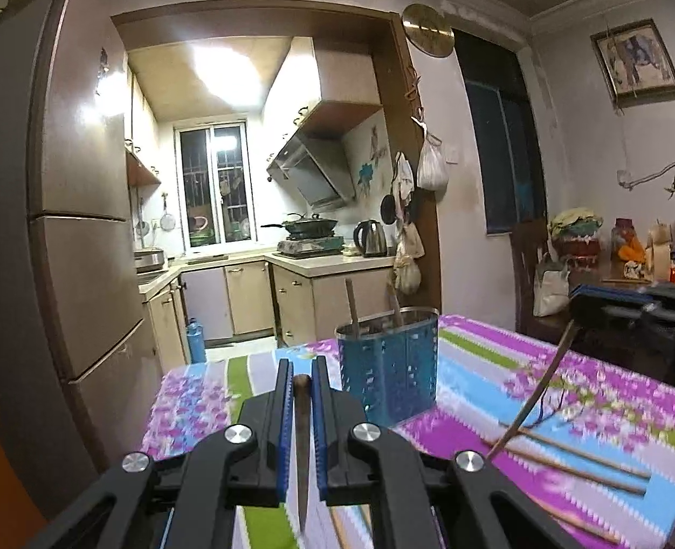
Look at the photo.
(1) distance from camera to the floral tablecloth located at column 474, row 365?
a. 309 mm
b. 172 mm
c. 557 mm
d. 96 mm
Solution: c.
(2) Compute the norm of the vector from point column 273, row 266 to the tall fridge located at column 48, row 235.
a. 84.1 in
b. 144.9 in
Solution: a.
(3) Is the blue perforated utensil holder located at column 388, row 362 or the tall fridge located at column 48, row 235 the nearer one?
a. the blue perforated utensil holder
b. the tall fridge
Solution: a.
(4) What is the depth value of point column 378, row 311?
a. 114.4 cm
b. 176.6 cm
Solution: b.
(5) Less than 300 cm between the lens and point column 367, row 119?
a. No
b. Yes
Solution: b.
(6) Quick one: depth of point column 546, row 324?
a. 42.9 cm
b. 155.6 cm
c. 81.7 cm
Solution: b.
